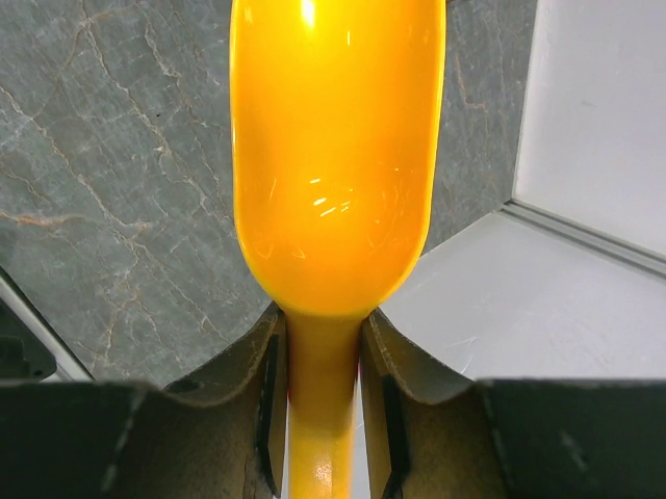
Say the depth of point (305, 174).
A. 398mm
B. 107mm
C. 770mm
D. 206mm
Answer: B. 107mm
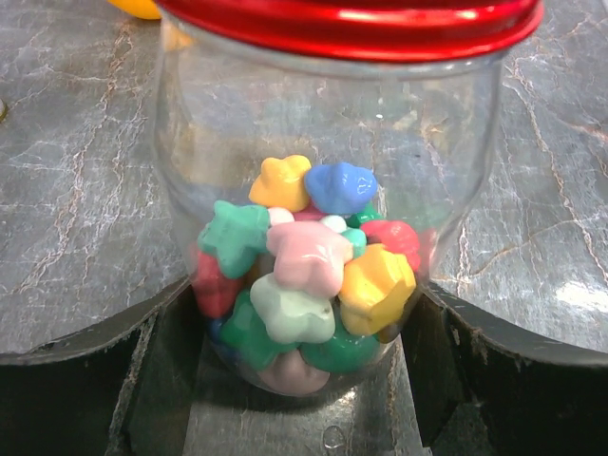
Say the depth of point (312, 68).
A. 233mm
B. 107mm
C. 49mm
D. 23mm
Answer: A. 233mm
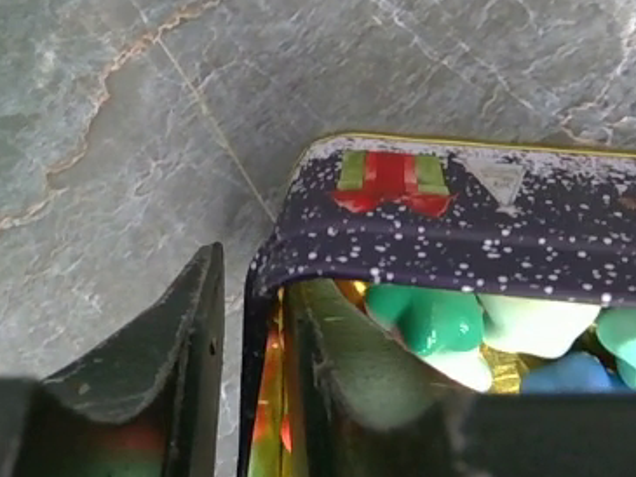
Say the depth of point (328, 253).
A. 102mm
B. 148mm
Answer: A. 102mm
